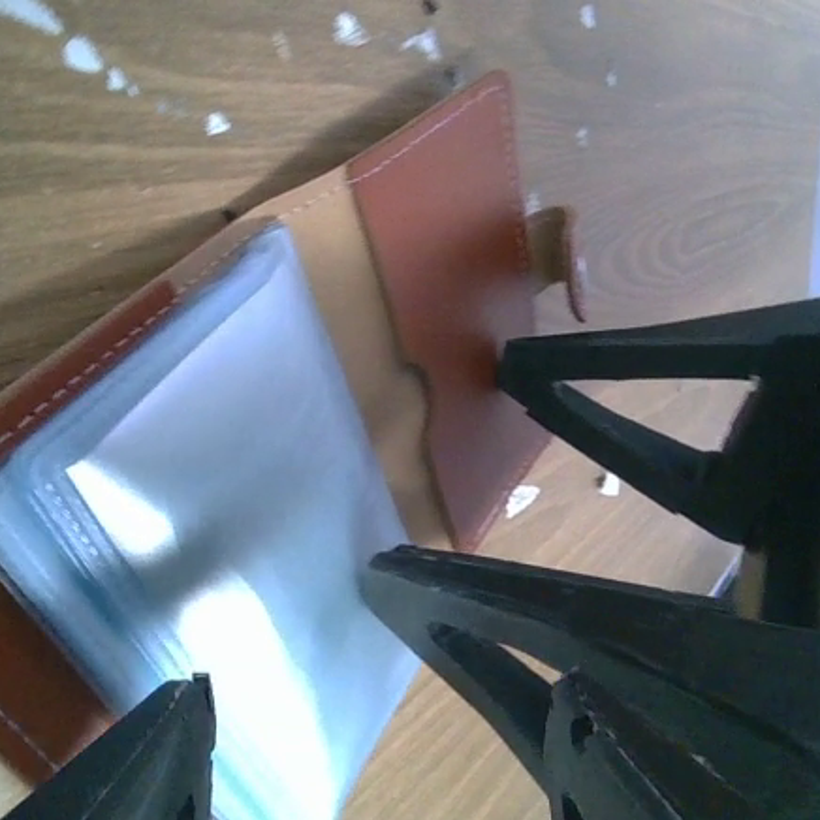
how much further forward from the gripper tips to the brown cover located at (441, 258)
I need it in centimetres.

It's 9.3 cm.

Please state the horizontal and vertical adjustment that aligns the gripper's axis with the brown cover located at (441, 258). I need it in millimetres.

You'd move 14 mm right and 42 mm up.

